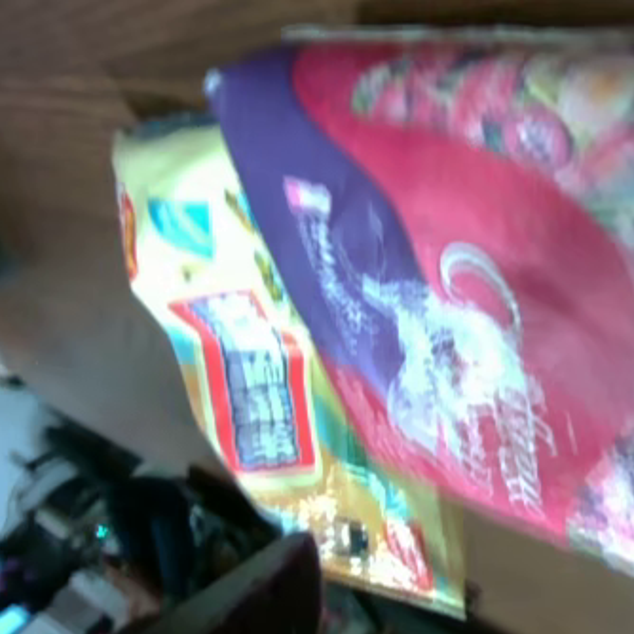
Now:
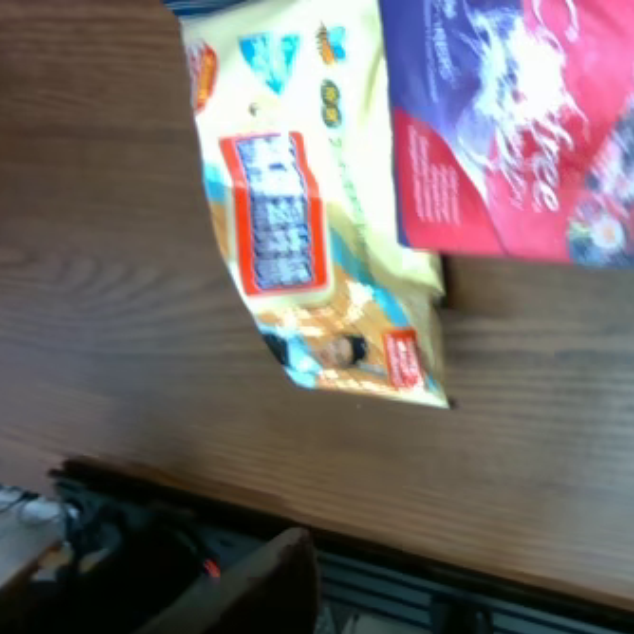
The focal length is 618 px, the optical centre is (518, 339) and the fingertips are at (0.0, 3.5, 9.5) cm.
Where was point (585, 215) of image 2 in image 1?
[588, 523]
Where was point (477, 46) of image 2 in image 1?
[384, 312]
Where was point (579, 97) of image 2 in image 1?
[550, 394]
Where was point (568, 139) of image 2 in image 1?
[548, 435]
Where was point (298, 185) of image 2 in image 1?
[274, 338]
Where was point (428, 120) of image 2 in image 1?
[355, 365]
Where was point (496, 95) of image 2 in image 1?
[426, 374]
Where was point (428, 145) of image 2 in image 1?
[364, 390]
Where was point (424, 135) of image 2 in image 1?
[356, 379]
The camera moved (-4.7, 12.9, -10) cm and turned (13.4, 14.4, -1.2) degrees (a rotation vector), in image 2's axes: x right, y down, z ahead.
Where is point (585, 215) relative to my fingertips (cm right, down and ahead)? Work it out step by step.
In image 1: (588, 523)
Lens distortion: small
With the camera's turn undone = (588, 523) rotated by (-13.4, -14.4, 1.2) degrees = (424, 697)
Parallax in y = 697 - 215 = 482 px
Pixels from centre = 697 - 339 = 358 px
Depth = (focal length * move down - pixels from centre * move ahead) / parallax = (618 * 12.9 - 358 * (-10)) / 482 = (7972.2 - (-3580)) / 482 = 11552.2 / 482 = 24.0 cm
Right of the camera = (x - centre x) * depth / focal length = (585 - 518) * 24.0 / 618 = 2.6 cm
Down from the camera = (y - centre y) * depth / focal length = (215 - 339) * 24.0 / 618 = -4.8 cm
From the fingertips = (right, down, depth) - fingertips = (2.6, -4.8, 24.0) - (0.0, 3.5, 9.5) = (2.6, -8.3, 14.5) cm
Between the fingers? no
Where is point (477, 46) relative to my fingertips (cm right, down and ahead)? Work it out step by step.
In image 1: (384, 312)
Lens distortion: small
With the camera's turn undone = (384, 312) rotated by (-13.4, -14.4, 1.2) degrees = (202, 458)
Parallax in y = 458 - 46 = 412 px
Pixels from centre = 458 - 339 = 119 px
Depth = (focal length * move down - pixels from centre * move ahead) / parallax = (618 * 12.9 - 119 * (-10)) / 412 = (7972.2 - (-1190)) / 412 = 9162.2 / 412 = 22.2 cm
Right of the camera = (x - centre x) * depth / focal length = (477 - 518) * 22.2 / 618 = -1.5 cm
Down from the camera = (y - centre y) * depth / focal length = (46 - 339) * 22.2 / 618 = -10.5 cm
From the fingertips = (right, down, depth) - fingertips = (-1.5, -10.5, 22.2) - (0.0, 3.5, 9.5) = (-1.5, -14.0, 12.7) cm
Between the fingers? no
